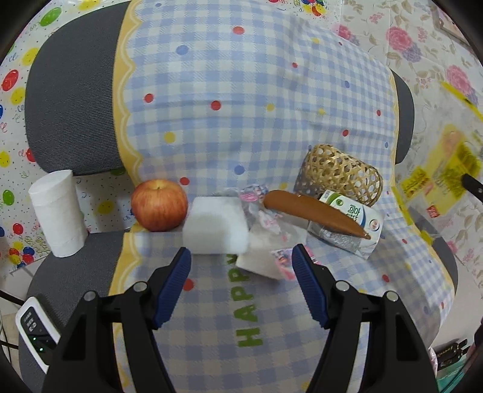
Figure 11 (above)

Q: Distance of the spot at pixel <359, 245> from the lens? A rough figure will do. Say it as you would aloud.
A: two hundred eleven millimetres
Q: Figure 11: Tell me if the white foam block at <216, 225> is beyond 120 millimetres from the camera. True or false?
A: true
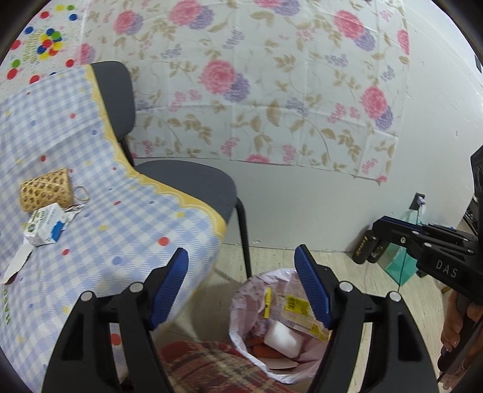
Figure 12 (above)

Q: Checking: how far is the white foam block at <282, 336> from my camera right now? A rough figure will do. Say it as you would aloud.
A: three hundred eighty-nine millimetres
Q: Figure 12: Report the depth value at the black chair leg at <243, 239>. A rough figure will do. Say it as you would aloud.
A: four hundred fifty millimetres
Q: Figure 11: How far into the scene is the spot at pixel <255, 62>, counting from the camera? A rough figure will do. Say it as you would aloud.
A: one hundred eighty-eight millimetres
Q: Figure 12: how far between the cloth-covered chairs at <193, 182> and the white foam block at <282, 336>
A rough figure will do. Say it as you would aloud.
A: four hundred forty millimetres
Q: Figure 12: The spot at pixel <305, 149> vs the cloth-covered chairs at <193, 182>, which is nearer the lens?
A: the cloth-covered chairs at <193, 182>
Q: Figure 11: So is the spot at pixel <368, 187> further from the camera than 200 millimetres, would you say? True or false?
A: true
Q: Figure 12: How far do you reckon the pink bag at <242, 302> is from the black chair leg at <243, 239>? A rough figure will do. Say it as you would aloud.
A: one hundred fifty-five millimetres
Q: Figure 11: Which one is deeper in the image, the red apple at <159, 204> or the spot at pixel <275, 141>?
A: the spot at pixel <275, 141>
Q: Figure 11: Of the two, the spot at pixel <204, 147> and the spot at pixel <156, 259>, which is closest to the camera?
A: the spot at pixel <156, 259>
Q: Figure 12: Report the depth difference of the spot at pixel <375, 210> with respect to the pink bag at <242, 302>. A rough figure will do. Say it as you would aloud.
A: two hundred ninety-two millimetres
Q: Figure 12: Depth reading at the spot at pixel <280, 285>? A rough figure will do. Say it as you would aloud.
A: four hundred twenty-eight millimetres
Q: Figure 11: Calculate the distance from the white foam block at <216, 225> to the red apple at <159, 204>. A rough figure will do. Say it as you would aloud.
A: eighty millimetres
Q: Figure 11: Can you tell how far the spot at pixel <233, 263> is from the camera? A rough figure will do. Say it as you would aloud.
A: two hundred eight millimetres
